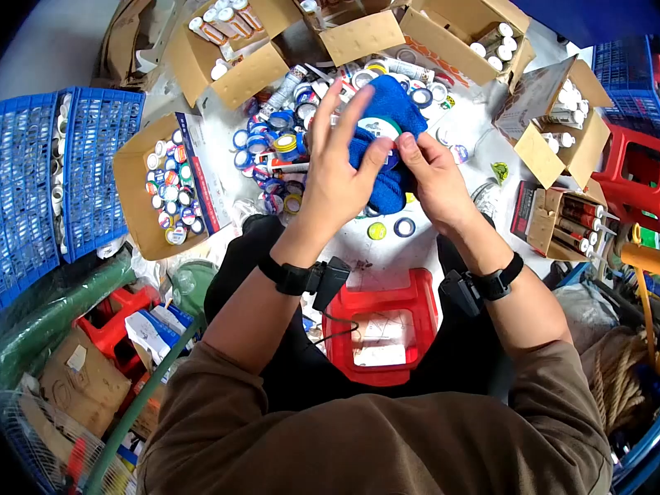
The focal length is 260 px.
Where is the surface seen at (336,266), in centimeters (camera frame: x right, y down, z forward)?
(0.8, 2.3, 31.1)

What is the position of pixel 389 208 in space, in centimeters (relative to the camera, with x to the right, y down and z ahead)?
(7.2, -4.9, 30.5)

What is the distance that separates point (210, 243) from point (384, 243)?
2.310 ft

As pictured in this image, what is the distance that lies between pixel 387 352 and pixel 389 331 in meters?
0.131

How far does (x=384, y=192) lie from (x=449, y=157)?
3.55 inches

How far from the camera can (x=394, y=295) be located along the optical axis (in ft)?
3.057

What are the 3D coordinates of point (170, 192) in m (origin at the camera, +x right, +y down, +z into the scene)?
(-0.629, -0.209, 0.836)

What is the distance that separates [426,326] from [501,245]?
50.3cm

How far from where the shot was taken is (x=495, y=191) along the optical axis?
72.6 centimetres

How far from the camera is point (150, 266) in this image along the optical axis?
0.971 metres

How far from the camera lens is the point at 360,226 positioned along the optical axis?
0.859 meters

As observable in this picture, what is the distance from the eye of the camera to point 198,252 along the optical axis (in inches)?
39.33

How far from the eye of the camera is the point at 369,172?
0.846 feet

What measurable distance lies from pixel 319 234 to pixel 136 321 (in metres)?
1.040

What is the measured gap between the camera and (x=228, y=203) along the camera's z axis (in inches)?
34.06

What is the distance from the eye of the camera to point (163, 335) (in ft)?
2.830

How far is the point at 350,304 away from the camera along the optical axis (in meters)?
0.803
